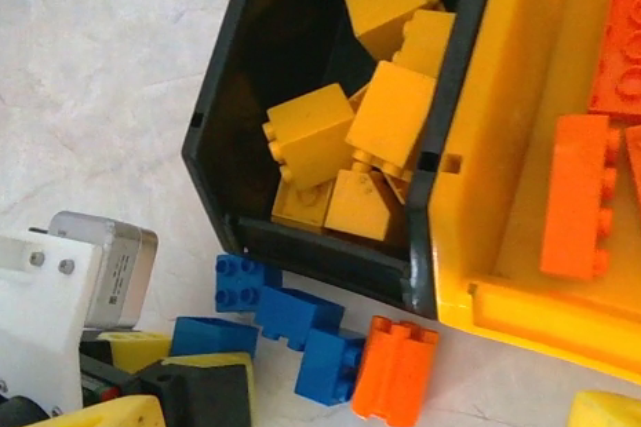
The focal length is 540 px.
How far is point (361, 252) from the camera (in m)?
0.235
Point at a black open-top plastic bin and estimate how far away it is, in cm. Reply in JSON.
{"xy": [230, 106], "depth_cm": 25.2}
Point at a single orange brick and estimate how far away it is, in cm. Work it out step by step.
Location: (393, 371)
Edge pixels: (383, 421), (407, 321)
Span in the image = √((407 - 383)² + (421 - 321)²) = 103 px
Real span ≈ 4.5 cm
Distance from the camera = focal length × real span / span in the image = 540 × 4.5 / 103 = 23.6 cm
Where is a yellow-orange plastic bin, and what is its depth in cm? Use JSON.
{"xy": [534, 65], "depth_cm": 22.4}
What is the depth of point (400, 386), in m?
0.234
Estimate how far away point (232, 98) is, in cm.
25.1
